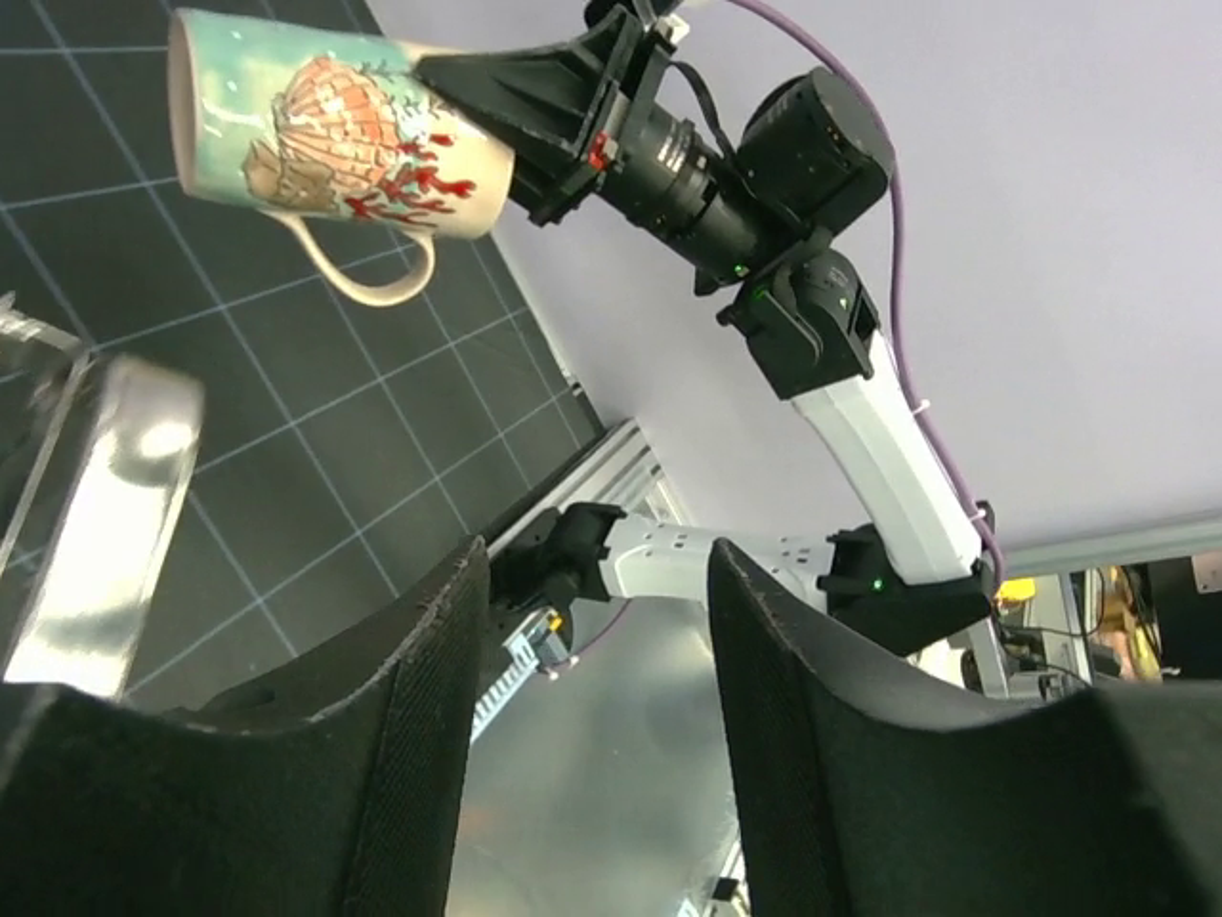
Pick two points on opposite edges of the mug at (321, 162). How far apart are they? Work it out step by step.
Actual size ~ 14.7 cm
Opposite edges: (171, 140), (508, 190)
Apparent size = sqrt((508 - 171)**2 + (190 - 140)**2) = 341 px
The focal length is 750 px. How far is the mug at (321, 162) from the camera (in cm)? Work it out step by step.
Depth = focal length * actual size / apparent size = 750 * 14.7 / 341 = 32.3 cm
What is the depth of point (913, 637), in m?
0.542
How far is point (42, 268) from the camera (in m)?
0.524
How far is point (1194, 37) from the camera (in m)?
0.578
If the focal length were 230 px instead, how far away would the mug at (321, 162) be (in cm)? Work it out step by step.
Depth = focal length * actual size / apparent size = 230 * 14.7 / 341 = 9.9 cm
